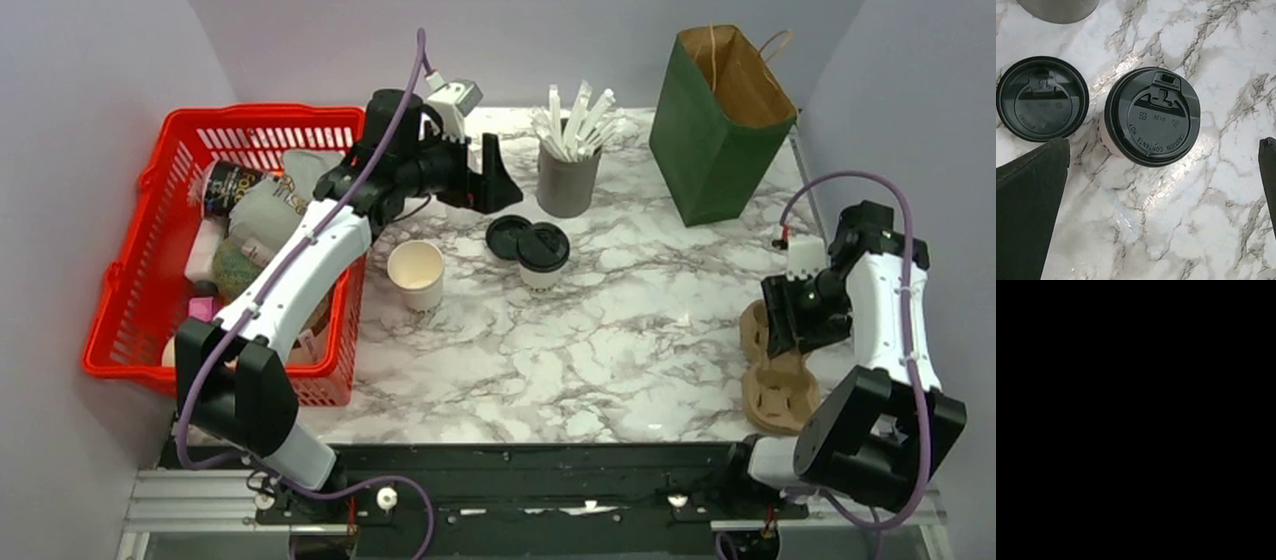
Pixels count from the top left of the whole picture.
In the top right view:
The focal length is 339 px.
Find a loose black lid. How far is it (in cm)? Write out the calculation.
Position in the image: (1041, 98)
Opposite edges: (996, 99), (1088, 99)
Size in the image = 1088 - 996 = 92 px
True size ≈ 9.1 cm
Depth = focal length × true size / size in the image = 339 × 9.1 / 92 = 33.5 cm
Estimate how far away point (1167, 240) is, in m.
0.398
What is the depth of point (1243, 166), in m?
0.464
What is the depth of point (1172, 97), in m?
0.301
